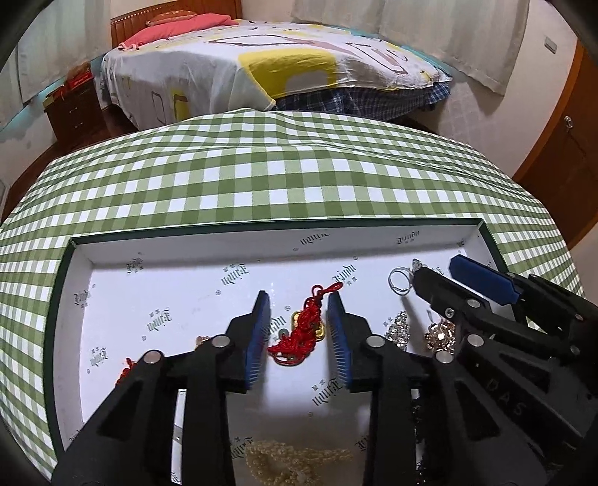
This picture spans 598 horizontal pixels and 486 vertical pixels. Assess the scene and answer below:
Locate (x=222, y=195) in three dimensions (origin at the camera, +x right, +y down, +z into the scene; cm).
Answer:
(-6.2, -3.7, 17.8)

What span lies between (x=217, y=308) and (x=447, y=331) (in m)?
0.150

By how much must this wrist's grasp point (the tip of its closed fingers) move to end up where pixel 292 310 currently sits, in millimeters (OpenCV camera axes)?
(-4, 6, 2)

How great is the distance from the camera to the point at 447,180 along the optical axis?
221mm

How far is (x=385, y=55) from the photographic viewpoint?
661mm

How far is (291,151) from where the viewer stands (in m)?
0.199

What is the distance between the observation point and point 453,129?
114.6cm

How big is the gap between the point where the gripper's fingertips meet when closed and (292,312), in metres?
0.008

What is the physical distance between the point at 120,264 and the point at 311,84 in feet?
1.350

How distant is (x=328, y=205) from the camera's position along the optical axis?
0.184 m

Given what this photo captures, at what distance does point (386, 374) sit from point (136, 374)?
0.083 metres

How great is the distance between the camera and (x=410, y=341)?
0.126 meters

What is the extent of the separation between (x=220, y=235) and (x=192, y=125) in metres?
0.211

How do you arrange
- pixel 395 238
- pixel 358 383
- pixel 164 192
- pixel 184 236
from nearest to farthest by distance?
pixel 358 383 < pixel 184 236 < pixel 395 238 < pixel 164 192

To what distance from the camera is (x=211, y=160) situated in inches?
7.50

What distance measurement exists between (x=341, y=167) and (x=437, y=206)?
0.109m

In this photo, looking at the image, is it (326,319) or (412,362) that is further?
(326,319)

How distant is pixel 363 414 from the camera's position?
10.0 cm

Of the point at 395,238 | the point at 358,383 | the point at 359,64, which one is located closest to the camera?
the point at 358,383

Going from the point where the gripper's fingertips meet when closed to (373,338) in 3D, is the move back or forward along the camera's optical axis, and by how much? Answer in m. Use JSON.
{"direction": "back", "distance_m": 0.052}

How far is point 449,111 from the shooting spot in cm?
108.8

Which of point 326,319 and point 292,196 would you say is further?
point 292,196

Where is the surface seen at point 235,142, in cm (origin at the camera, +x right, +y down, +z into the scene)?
(-7.3, -11.3, 24.0)

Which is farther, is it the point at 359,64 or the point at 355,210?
the point at 359,64

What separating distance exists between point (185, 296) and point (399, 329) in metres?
0.137

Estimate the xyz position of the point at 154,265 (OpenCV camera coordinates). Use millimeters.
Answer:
(-99, 16, 135)

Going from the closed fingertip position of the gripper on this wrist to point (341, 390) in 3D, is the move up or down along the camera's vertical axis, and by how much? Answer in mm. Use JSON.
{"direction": "down", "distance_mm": 49}
